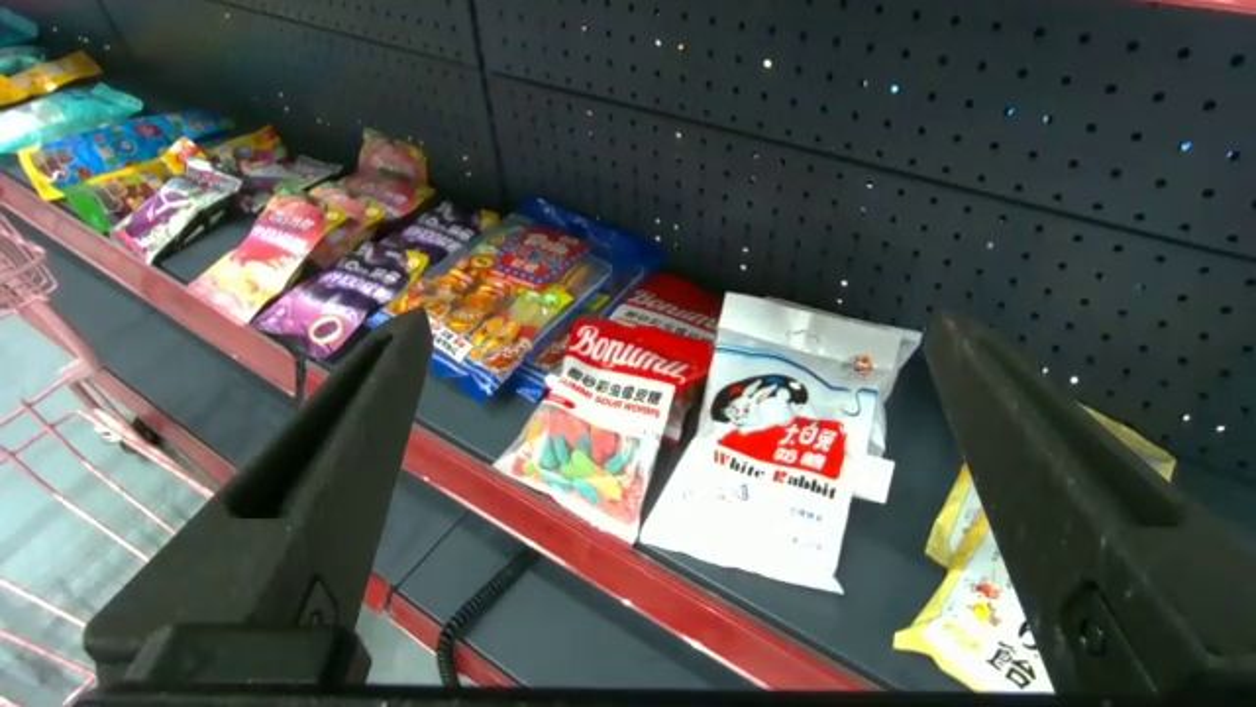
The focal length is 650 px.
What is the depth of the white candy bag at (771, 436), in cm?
46.6
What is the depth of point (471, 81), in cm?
66.5
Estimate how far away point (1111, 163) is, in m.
0.42
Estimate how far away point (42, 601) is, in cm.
94.5
